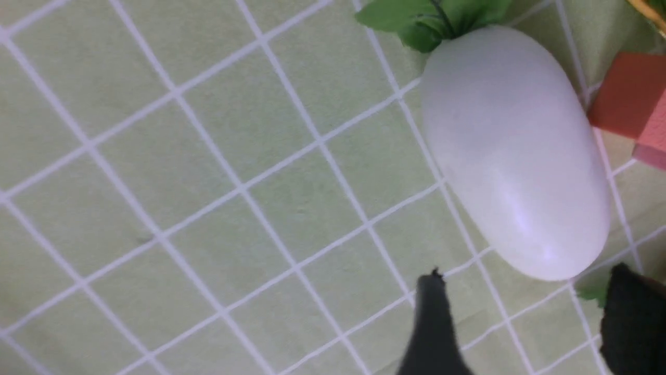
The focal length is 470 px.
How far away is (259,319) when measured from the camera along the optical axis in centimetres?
23.1

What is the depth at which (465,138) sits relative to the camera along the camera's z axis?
17.7 centimetres

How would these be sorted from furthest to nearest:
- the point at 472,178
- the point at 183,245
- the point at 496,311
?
1. the point at 496,311
2. the point at 183,245
3. the point at 472,178

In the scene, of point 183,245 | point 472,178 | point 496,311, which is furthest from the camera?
point 496,311

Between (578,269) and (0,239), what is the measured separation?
9.70 inches

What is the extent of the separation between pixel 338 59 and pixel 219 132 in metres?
0.06

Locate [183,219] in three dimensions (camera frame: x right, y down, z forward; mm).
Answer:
(-70, 10, 207)

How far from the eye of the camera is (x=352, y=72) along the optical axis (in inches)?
7.94

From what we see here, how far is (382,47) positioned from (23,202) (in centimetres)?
16.0

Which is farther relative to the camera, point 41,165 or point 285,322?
point 285,322

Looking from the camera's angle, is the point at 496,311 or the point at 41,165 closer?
the point at 41,165

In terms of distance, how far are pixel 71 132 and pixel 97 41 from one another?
0.04m

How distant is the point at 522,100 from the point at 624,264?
15.5 centimetres

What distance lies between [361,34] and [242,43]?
1.92 inches

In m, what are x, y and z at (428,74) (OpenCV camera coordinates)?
(0.033, -0.047, 0.181)

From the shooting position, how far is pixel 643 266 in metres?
0.28

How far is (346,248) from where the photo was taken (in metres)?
0.23

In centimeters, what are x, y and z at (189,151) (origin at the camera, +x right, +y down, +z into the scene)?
(-6.4, -1.9, 19.8)

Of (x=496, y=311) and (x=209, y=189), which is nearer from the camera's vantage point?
(x=209, y=189)

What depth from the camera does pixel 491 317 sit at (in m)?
0.26

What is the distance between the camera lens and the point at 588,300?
275 mm

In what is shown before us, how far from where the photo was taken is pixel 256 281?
0.735ft

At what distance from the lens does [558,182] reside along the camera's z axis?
7.33 inches
